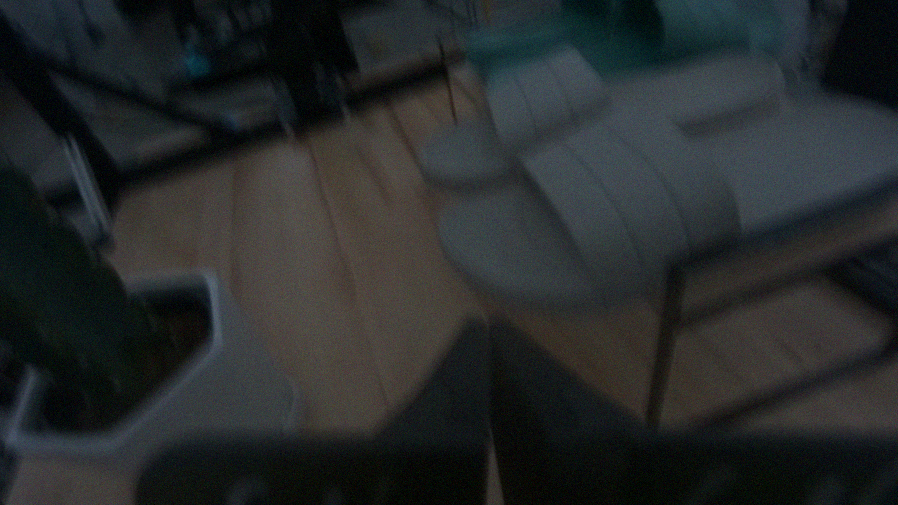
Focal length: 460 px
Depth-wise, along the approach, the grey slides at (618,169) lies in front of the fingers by 12.1cm.
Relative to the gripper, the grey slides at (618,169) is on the right.
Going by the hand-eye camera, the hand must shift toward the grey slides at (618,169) up.
